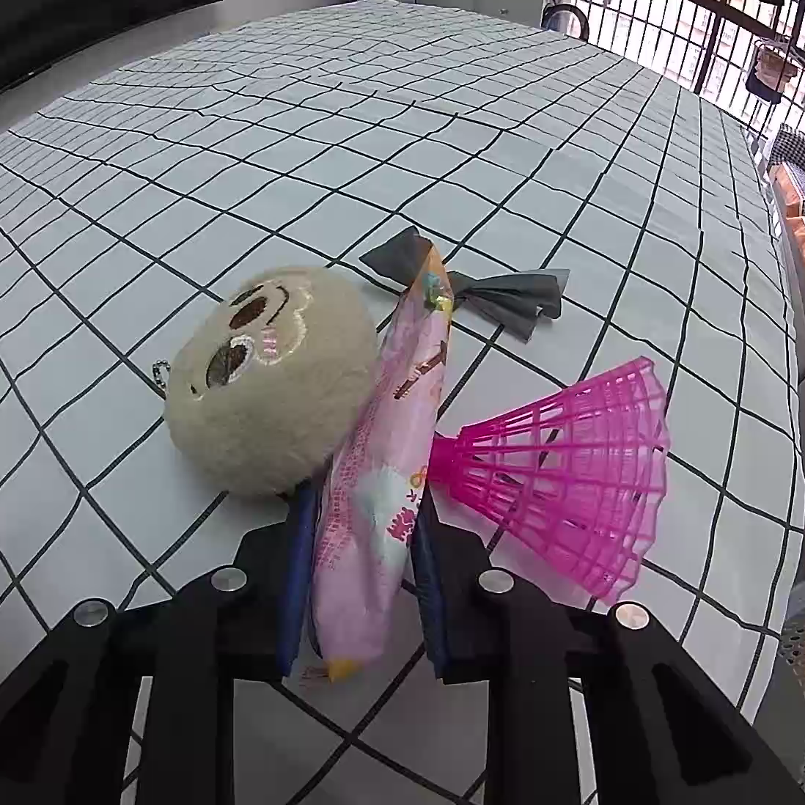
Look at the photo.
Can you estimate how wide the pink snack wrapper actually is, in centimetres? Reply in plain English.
The pink snack wrapper measures 2.4 cm across.

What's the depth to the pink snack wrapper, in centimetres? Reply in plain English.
The pink snack wrapper is at a depth of 10.4 cm.

